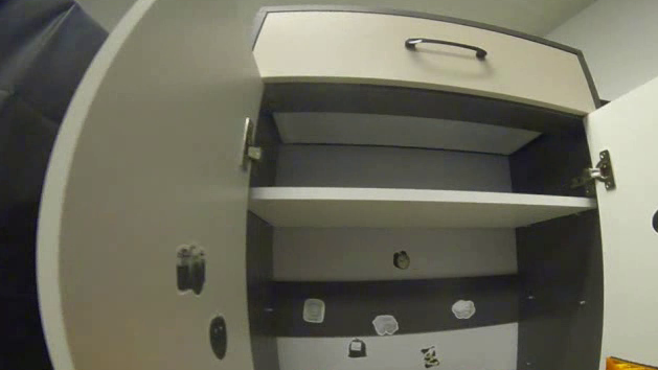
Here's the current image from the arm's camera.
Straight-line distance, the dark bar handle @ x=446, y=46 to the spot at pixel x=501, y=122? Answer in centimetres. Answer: 13.7 cm
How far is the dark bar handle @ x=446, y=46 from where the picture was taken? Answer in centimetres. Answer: 35.4 cm
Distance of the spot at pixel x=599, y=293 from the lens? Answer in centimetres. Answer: 28.6 cm
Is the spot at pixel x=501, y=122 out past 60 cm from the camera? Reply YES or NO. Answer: NO
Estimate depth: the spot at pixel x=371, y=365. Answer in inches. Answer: 18.1 in
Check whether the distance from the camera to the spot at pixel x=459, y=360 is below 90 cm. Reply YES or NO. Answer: YES
